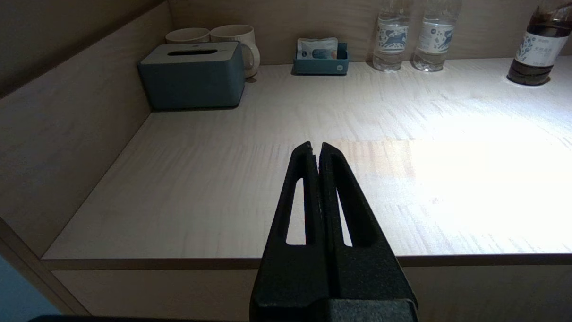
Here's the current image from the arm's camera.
<question>Tell me the distance from the camera to pixel (115,196). [centimeters] Round it.</question>
<answer>Approx. 40 centimeters</answer>
<question>From the camera, how far is pixel (492,112) in centimeters? Round it.</question>
<answer>Approx. 51 centimeters</answer>
<question>What depth would a depth sensor at the camera report for pixel (320,3) in centimeters? Round it.</question>
<answer>Approx. 64 centimeters</answer>
<question>Let me know the depth of pixel (51,174). [centimeters] Round it.</question>
<answer>Approx. 34 centimeters</answer>
<question>If I'm looking through this camera, how far away is pixel (466,231) in centimeters? Round it.</question>
<answer>Approx. 32 centimeters</answer>
<question>Estimate, in the real 3D scene, the distance from pixel (49,137) to pixel (115,196). [centimeters] Round it.</question>
<answer>Approx. 10 centimeters</answer>
<question>What depth does the camera see pixel (40,117) at in centimeters? Round it.</question>
<answer>Approx. 33 centimeters</answer>
